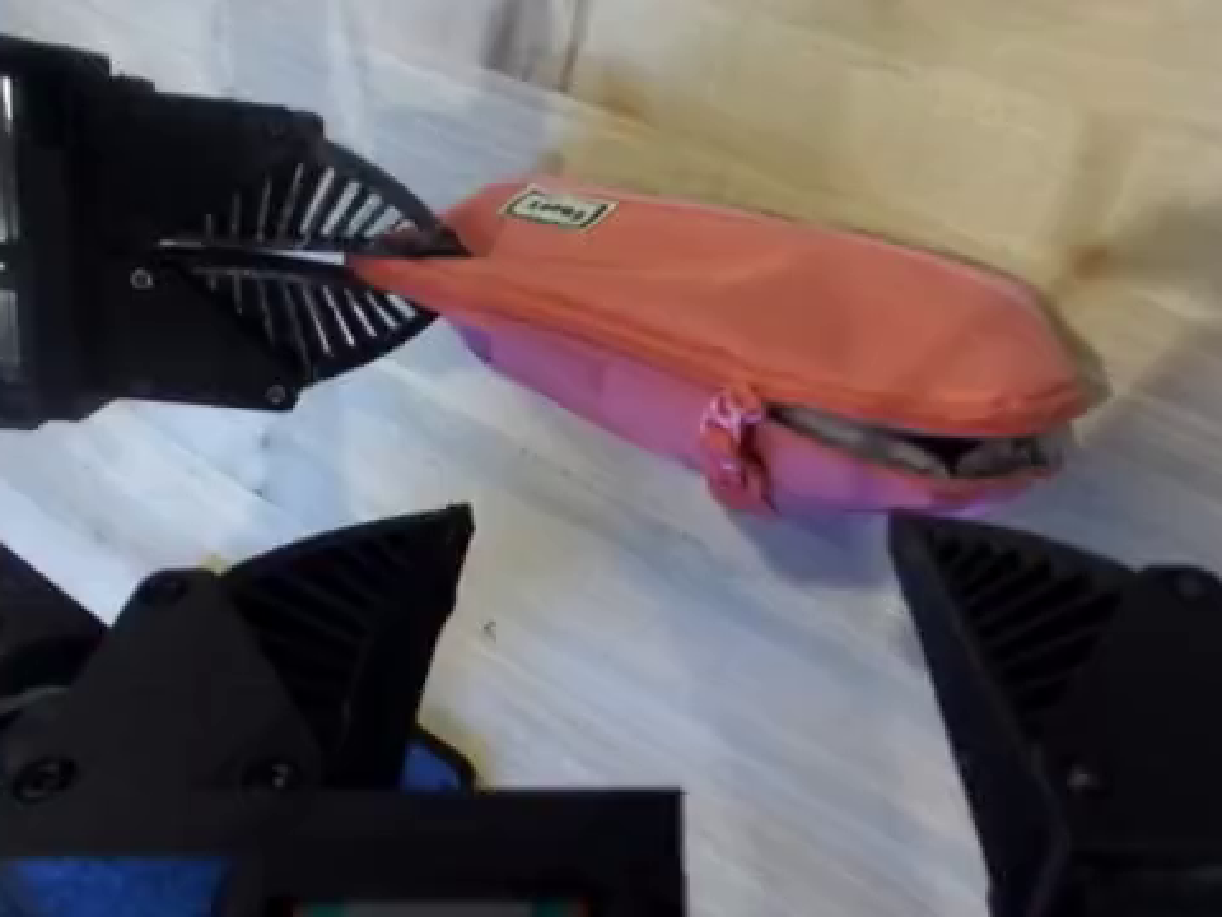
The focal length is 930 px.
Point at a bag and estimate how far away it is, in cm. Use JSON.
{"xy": [821, 360], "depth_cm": 23.5}
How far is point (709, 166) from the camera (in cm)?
33.4
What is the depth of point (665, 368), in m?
0.252
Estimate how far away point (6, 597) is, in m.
2.255
